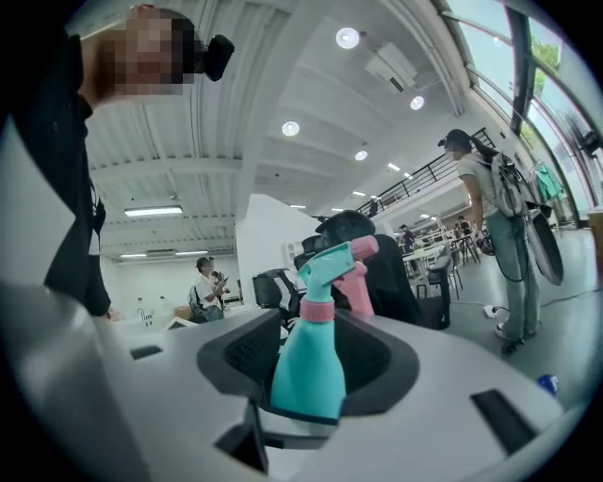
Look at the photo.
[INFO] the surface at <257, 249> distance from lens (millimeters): 3241
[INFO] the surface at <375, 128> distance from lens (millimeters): 3699
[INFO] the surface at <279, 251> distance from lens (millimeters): 3526
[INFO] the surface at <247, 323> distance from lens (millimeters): 73
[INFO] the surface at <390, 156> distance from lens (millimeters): 4310
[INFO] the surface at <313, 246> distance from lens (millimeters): 1245
